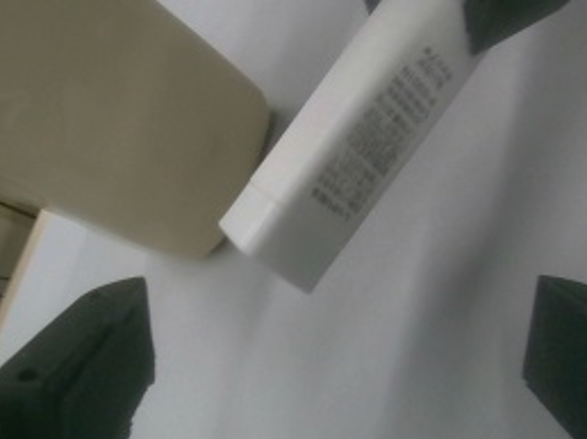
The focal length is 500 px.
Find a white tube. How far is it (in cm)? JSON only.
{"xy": [392, 83], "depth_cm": 9.5}
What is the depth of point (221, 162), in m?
0.19
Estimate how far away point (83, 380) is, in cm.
7.1
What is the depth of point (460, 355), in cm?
12.8
